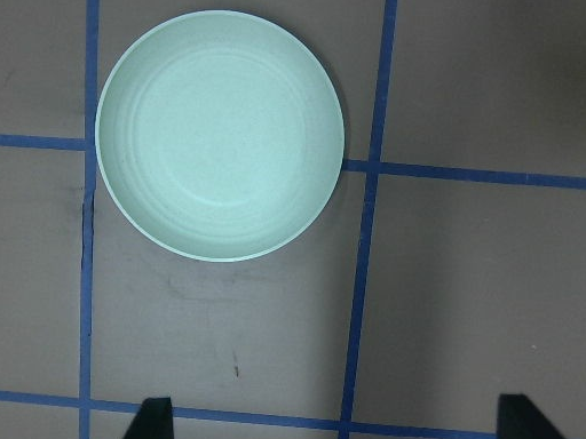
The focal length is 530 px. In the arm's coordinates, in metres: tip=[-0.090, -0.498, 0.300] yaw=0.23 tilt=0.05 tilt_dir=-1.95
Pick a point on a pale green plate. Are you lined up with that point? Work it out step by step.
Pale green plate: pixel (220, 120)
Where the gripper would land: (314, 233)
Gap right in the picture ≈ -0.080 m
Gap up in the picture ≈ 0.098 m
Picture right, in the arm's axes = (cos(yaw), sin(yaw)) = (cos(0.23), sin(0.23)) = (0.974, 0.228)
Picture up, in the arm's axes = (-sin(yaw), cos(yaw)) = (-0.228, 0.974)
Move = gap right × picture right + gap up × picture up = -0.080 × (0.974, 0.228) + 0.098 × (-0.228, 0.974) = (-0.100, 0.077) m
Goal = tip + move = (-0.090, -0.498) + (-0.100, 0.077) = (-0.190, -0.421) m
Length of the move = √((-0.100)² + 0.077²) = 0.126 m
Lined up (within 0.02 m)? 0.126 ≥ 0.02, so no
